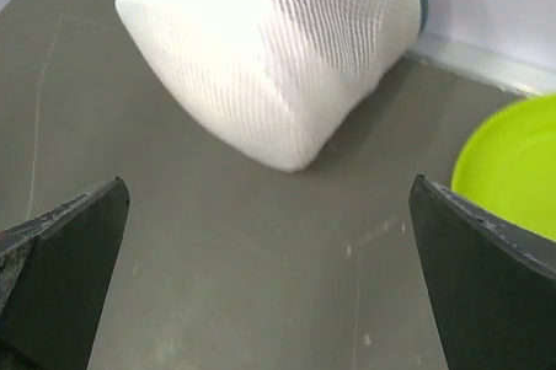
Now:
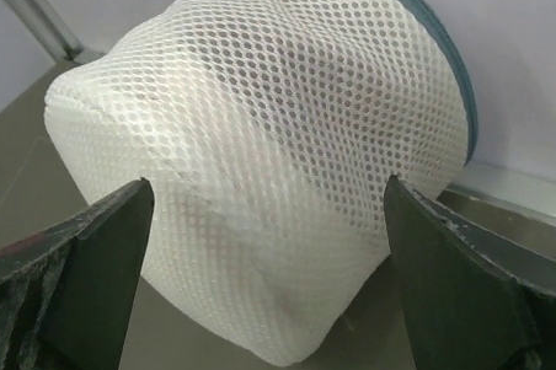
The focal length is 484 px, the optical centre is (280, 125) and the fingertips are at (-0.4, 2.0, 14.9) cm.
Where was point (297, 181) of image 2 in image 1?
[308, 46]
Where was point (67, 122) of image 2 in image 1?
[142, 10]
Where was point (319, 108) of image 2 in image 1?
out of view
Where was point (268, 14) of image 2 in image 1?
out of view
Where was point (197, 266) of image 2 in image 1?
[244, 102]
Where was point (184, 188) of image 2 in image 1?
[239, 51]
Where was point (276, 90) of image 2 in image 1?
out of view
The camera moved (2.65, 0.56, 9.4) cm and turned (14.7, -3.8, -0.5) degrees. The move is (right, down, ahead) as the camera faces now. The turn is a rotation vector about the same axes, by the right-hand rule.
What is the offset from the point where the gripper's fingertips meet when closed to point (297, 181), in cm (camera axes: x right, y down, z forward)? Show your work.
In image 1: (308, 46)
Lens distortion: small
Corrected for the turn = (308, 46) rotated by (-14.7, 3.8, 0.5) degrees = (340, 171)
Parallax in x = 340 - 297 = 43 px
Pixels from centre = 340 - 280 = 60 px
Depth = (focal length * move right - pixels from centre * move ahead) / parallax = (484 * 2.65 - 60 * 9.4) / 43 = (1282.6 - 564) / 43 = 718.6 / 43 = 16.7 cm
Right of the camera = (x - centre x) * depth / focal length = (297 - 280) * 16.7 / 484 = 0.6 cm
Down from the camera = (y - centre y) * depth / focal length = (181 - 125) * 16.7 / 484 = 1.9 cm
From the fingertips = (right, down, depth) - fingertips = (0.6, 1.9, 16.7) - (-0.4, 2.0, 14.9) = (1.0, -0.1, 1.8) cm
Is that point where the fingertips would close? maybe
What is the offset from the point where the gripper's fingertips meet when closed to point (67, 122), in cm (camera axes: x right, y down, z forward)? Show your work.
In image 1: (142, 10)
Lens distortion: small
Corrected for the turn = (142, 10) rotated by (-14.7, 3.8, 0.5) degrees = (180, 136)
Parallax in x = 180 - 67 = 113 px
Pixels from centre = 180 - 280 = -100 px
Depth = (focal length * move right - pixels from centre * move ahead) / parallax = (484 * 2.65 - (-100) * 9.4) / 113 = (1282.6 - (-940)) / 113 = 2222.6 / 113 = 19.7 cm
Right of the camera = (x - centre x) * depth / focal length = (67 - 280) * 19.7 / 484 = -8.7 cm
Down from the camera = (y - centre y) * depth / focal length = (122 - 125) * 19.7 / 484 = -0.1 cm
From the fingertips = (right, down, depth) - fingertips = (-8.7, -0.1, 19.7) - (-0.4, 2.0, 14.9) = (-8.3, -2.1, 4.8) cm
Is that point where the fingertips would close? no
